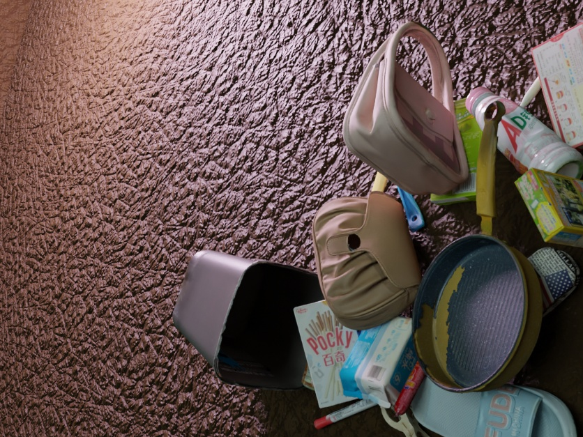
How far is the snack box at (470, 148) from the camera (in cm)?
94.9
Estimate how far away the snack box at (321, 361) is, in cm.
96.7
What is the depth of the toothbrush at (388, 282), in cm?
99.2
